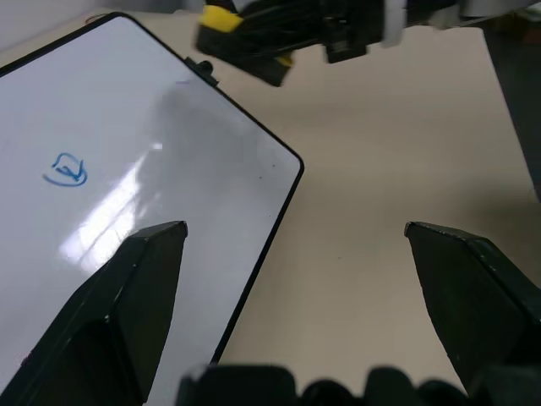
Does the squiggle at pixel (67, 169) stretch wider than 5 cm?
No
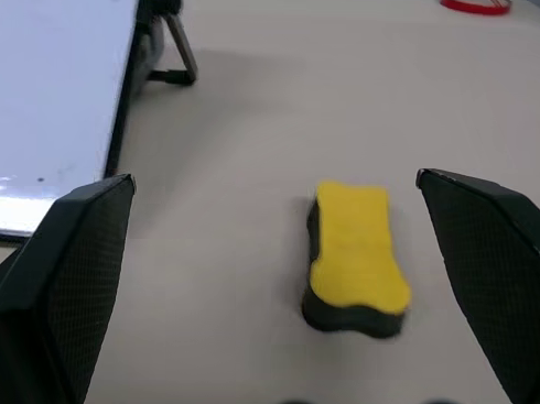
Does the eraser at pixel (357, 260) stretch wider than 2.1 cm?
Yes
